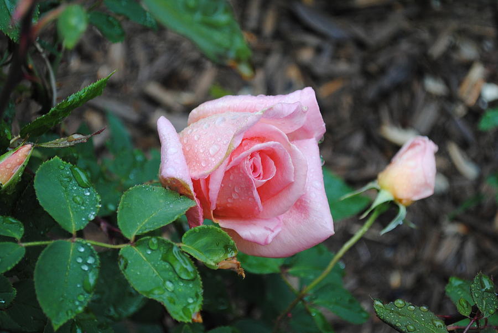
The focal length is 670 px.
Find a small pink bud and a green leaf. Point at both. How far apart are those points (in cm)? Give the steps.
Small pink bud: pixel (411, 171), depth ≈ 31.9 cm
Green leaf: pixel (63, 109), depth ≈ 25.4 cm
Gap across the image ≈ 14.9 cm
Depth gap = 31.9 - 25.4 = 6.5 cm
Straight-line distance = sqrt(gap across the image^2 + depth gap^2) = sqrt(14.9^2 + 6.5^2) = 16.3 cm
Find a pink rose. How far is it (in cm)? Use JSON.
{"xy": [253, 170], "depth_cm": 26.5}
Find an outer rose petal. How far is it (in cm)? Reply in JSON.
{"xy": [275, 113], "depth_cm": 25.2}
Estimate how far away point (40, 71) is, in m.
0.318
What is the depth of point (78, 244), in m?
0.241
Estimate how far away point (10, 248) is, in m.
0.235
